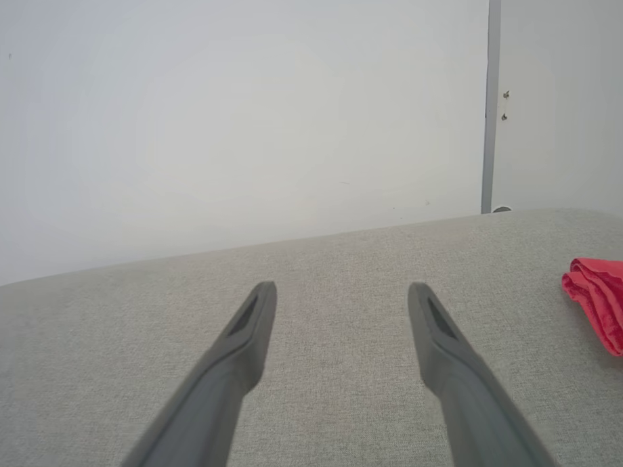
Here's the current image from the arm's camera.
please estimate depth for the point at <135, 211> 0.713 m
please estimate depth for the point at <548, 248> 0.341 m
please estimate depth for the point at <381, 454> 0.202 m
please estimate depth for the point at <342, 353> 0.274 m
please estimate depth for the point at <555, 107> 0.548 m
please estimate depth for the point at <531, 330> 0.252 m
